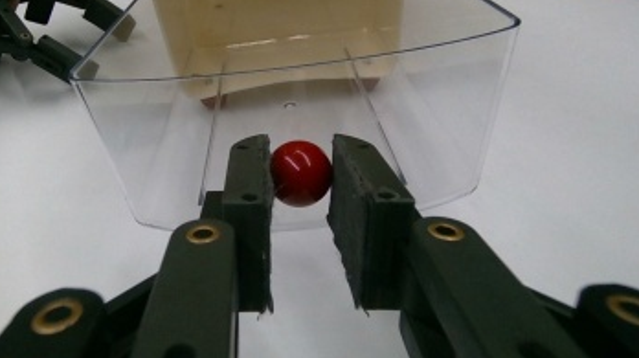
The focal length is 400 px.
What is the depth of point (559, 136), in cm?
19.7
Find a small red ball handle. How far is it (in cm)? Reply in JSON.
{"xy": [300, 171], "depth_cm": 9.8}
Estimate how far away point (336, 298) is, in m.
0.149
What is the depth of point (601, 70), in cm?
23.4
